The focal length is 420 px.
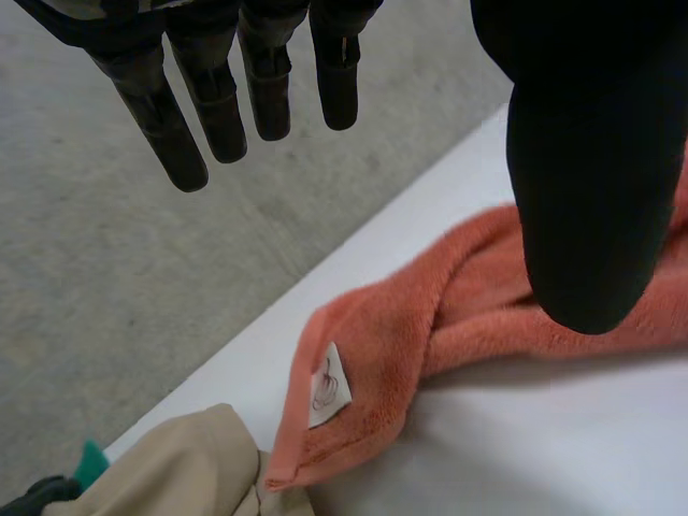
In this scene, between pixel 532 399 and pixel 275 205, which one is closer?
pixel 532 399

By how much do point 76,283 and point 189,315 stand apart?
0.441 ft

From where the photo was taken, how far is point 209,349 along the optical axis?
564 millimetres

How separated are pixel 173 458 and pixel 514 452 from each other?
0.177 meters

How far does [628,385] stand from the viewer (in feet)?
0.610

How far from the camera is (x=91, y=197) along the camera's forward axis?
1.639 ft

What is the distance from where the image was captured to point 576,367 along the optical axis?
0.210 meters

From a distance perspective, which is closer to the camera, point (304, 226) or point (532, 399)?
point (532, 399)

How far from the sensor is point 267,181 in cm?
60.2

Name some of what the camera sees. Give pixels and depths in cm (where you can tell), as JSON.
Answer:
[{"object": "tag", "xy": [330, 390]}, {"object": "beige cloth", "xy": [177, 473], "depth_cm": 22.0}]

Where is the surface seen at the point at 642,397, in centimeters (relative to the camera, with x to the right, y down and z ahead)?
(12.7, 5.8, 17.9)

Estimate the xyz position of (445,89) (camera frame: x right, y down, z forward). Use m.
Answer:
(0.181, -0.310, 0.757)

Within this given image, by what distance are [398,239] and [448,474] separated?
1.121ft

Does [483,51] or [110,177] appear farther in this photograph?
[483,51]

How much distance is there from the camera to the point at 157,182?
0.534 m

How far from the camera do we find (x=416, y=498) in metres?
0.195

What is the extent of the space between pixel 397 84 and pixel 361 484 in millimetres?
646

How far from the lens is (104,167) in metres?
0.506
